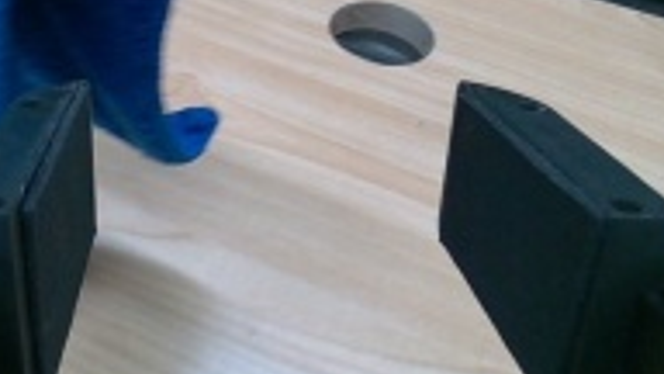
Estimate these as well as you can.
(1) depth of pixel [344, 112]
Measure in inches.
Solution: 12.6
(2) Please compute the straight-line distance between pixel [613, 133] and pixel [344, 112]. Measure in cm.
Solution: 11.4
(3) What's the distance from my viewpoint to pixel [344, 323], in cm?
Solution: 25.4
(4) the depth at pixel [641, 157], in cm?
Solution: 33.2
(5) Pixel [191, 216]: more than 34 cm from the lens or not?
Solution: no
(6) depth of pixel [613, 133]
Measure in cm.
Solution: 33.9
